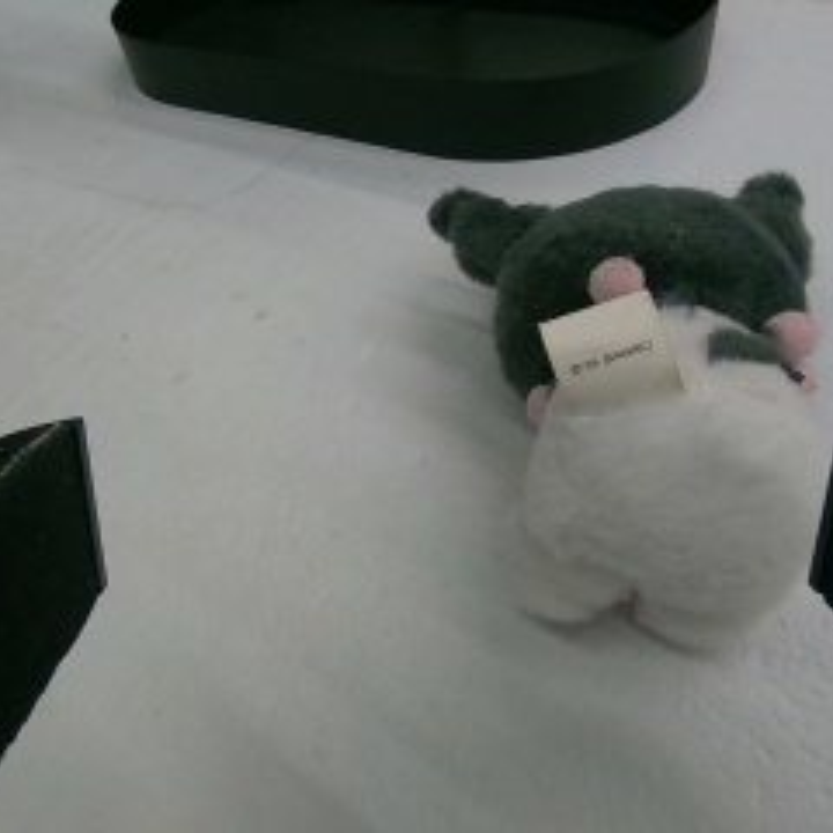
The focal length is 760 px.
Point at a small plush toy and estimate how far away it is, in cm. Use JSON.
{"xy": [664, 518], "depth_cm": 11.3}
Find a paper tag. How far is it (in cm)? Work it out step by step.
Pixel: (605, 345)
Endpoints: (555, 374), (664, 339)
Apparent size = sqrt((664 - 555)^2 + (374 - 339)^2) = 114 px
Real size: about 1.7 cm
Depth = focal length * real size / apparent size = 760 * 1.7 / 114 = 11.3 cm
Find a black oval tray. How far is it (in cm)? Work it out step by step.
Pixel: (237, 60)
Endpoints: (133, 79), (702, 79)
Apparent size = 702 - 133 = 569 px
Real size: about 25.2 cm
Depth = focal length * real size / apparent size = 760 * 25.2 / 569 = 33.7 cm
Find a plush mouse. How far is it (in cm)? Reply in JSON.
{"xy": [720, 248], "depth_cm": 14.5}
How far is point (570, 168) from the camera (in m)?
0.27
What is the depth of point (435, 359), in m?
0.21
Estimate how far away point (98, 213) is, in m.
0.29
